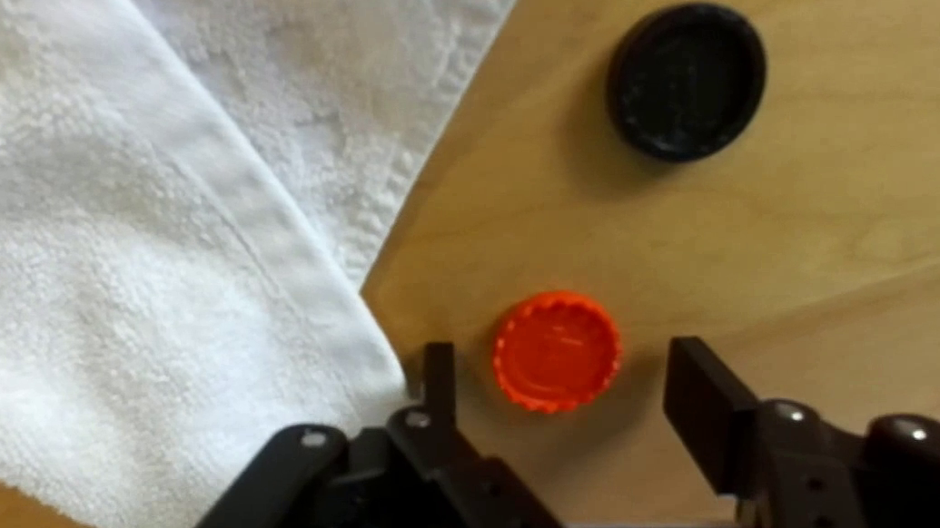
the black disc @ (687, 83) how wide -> 31 millimetres
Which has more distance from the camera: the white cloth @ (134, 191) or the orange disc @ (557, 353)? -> the orange disc
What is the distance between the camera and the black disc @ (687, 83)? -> 134 millimetres
